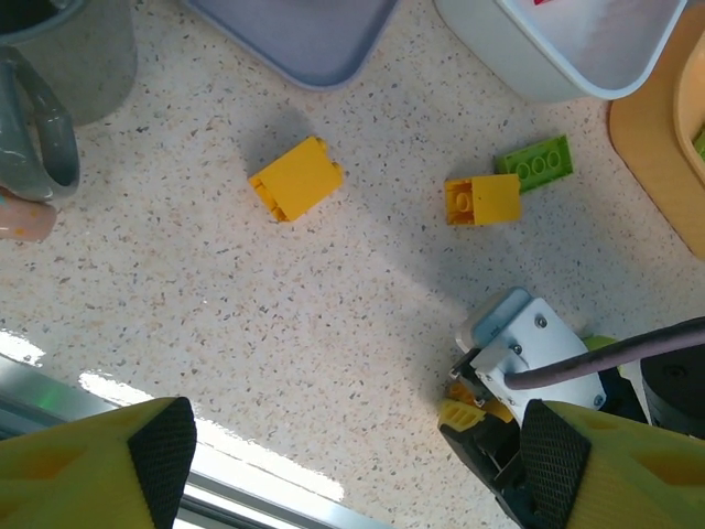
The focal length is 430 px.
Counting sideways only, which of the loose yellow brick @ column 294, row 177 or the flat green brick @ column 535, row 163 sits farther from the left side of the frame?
the flat green brick
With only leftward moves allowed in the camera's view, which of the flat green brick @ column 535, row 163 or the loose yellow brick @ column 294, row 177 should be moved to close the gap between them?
the flat green brick
